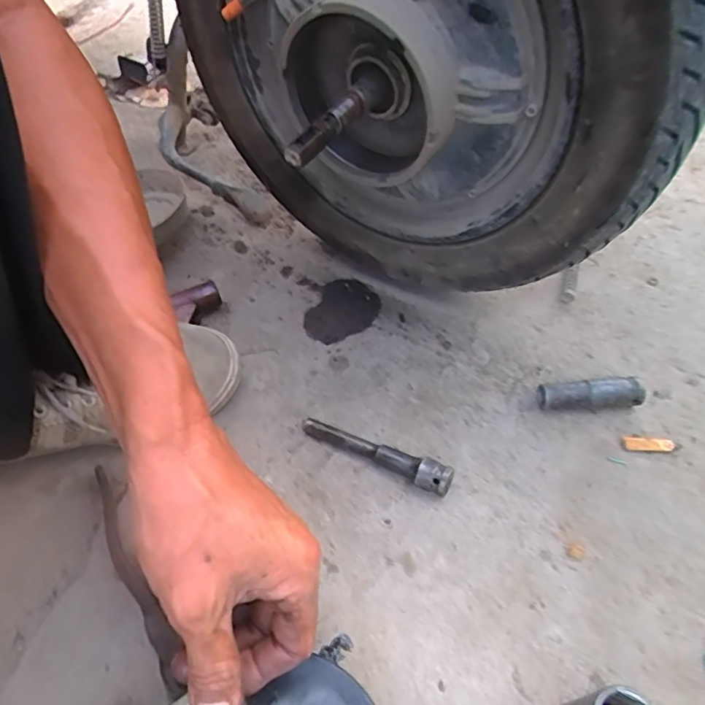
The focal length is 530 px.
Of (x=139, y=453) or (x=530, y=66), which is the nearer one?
(x=139, y=453)

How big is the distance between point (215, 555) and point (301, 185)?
0.36 m

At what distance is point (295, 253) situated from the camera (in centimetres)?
57.7

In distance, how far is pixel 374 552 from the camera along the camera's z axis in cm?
36.8

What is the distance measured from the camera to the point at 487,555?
1.188ft

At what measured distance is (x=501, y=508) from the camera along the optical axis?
38.3 centimetres

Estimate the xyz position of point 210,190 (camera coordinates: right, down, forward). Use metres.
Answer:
(-0.172, -0.195, 0.641)

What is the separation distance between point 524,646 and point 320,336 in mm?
291

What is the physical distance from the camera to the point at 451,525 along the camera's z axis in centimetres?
37.7

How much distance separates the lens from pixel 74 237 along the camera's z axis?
0.26 meters

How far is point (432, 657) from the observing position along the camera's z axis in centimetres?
32.7

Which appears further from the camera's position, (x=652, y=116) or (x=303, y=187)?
(x=303, y=187)

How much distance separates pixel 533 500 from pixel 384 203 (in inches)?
10.87

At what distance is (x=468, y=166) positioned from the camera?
1.272ft

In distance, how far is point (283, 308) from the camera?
1.709 feet

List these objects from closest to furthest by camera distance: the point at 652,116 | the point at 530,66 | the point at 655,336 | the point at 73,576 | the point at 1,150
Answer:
the point at 1,150, the point at 652,116, the point at 530,66, the point at 73,576, the point at 655,336

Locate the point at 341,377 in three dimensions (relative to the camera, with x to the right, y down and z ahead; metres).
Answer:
(-0.009, 0.022, 0.462)

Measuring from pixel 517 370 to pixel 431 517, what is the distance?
0.500 ft

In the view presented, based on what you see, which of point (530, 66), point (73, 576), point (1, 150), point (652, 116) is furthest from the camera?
point (73, 576)

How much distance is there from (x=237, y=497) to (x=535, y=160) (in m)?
0.29

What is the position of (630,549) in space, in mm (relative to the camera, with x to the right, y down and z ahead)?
(188, 133, 359)

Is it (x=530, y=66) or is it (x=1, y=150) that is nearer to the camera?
(x=1, y=150)

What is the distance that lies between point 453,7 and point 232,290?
331mm
